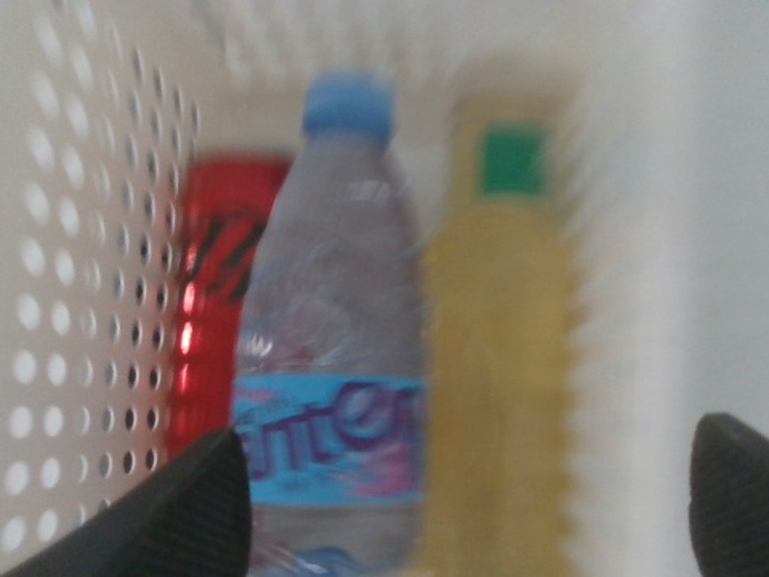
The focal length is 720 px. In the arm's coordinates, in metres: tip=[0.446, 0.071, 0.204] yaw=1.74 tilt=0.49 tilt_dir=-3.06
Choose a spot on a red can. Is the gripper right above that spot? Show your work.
Red can: pixel (220, 305)
Going straight down, the gripper lands at: (439, 418)
Error right in the picture ~ -0.086 m
Error up in the picture ~ 0.048 m
Picture right, in the arm's axes = (cos(yaw), sin(yaw)) = (cos(1.74), sin(1.74)) = (-0.168, 0.986)
Picture up, in the arm's axes = (-sin(yaw), cos(yaw)) = (-0.986, -0.168)
Move = error right * picture right + error up * picture up = -0.086 * (-0.168, 0.986) + 0.048 * (-0.986, -0.168) = (-0.033, -0.093) m
Goal = tip + move = (0.446, 0.071) + (-0.033, -0.093) = (0.413, -0.022) m
Length of the move = sqrt((-0.033)**2 + (-0.093)**2) = 0.099 m
Lined up (within 0.02 m)? 0.099 >= 0.02, so no
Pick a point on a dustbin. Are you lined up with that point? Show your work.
Dustbin: pixel (71, 274)
Going straight down, the gripper lands at: (439, 418)
Error right in the picture ~ -0.113 m
Error up in the picture ~ 0.052 m
Picture right, in the arm's axes = (cos(yaw), sin(yaw)) = (cos(1.74), sin(1.74)) = (-0.168, 0.986)
Picture up, in the arm's axes = (-sin(yaw), cos(yaw)) = (-0.986, -0.168)
Move = error right * picture right + error up * picture up = -0.113 * (-0.168, 0.986) + 0.052 * (-0.986, -0.168) = (-0.032, -0.120) m
Goal = tip + move = (0.446, 0.071) + (-0.032, -0.120) = (0.414, -0.049) m
Length of the move = sqrt((-0.032)**2 + (-0.120)**2) = 0.124 m
Lined up (within 0.02 m)? 0.124 >= 0.02, so no
